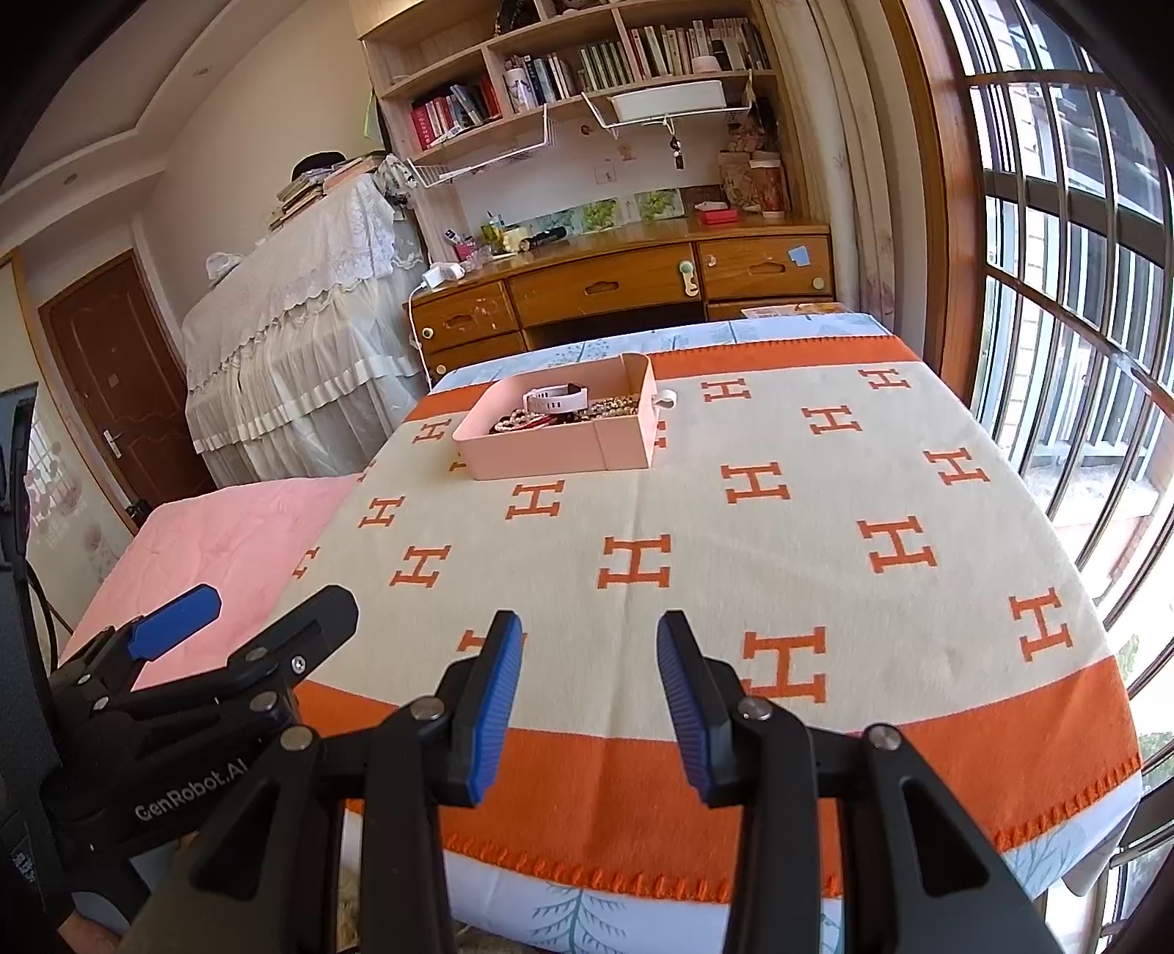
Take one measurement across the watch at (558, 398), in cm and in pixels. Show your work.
True span: about 6.1 cm
Endpoints: (523, 401), (588, 397)
Apparent span = sqrt((588 - 523)^2 + (401 - 397)^2) = 65 px
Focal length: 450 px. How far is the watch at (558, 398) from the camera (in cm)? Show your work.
Distance = focal length * true span / apparent span = 450 * 6.1 / 65 = 42.2 cm
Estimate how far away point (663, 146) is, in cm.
112.8
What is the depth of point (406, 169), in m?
1.023
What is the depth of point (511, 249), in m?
1.326
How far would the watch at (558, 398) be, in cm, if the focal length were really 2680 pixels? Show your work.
Distance = focal length * true span / apparent span = 2680 * 6.1 / 65 = 251.5 cm
